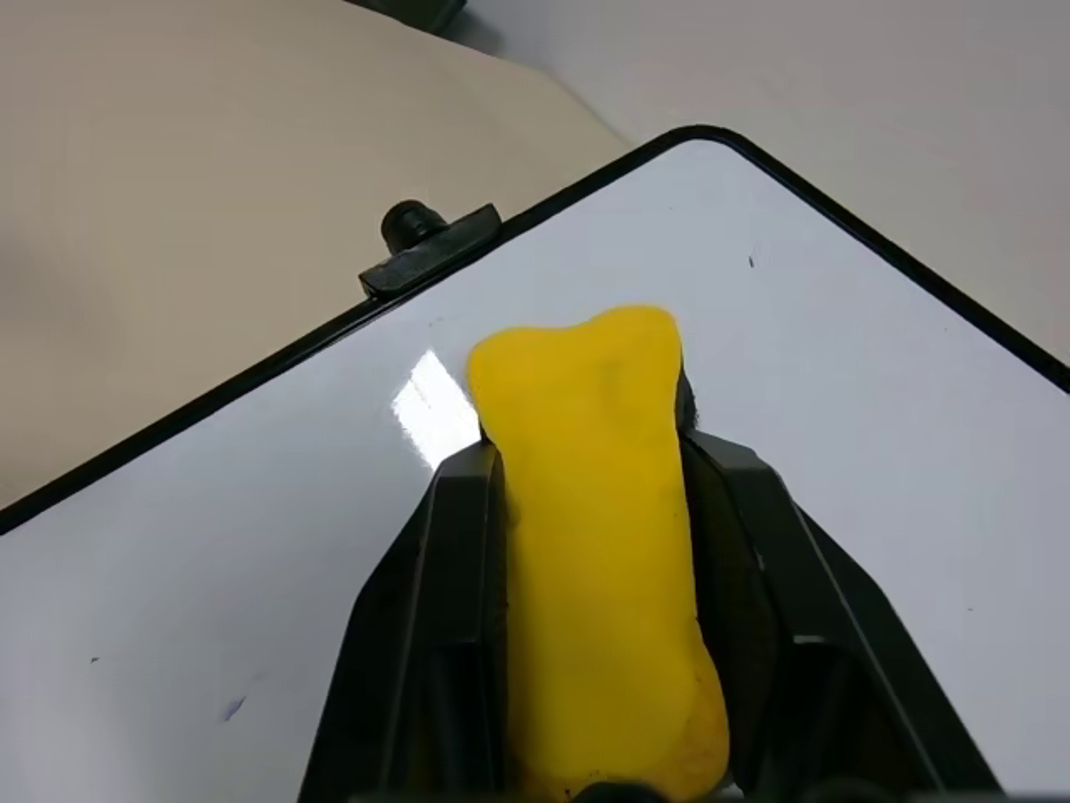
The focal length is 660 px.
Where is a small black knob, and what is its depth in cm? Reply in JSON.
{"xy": [410, 221], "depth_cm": 14.3}
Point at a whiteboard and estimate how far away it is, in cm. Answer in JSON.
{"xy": [176, 601], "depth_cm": 10.8}
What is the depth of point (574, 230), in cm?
14.6
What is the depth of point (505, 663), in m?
0.072
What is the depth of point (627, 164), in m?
0.155
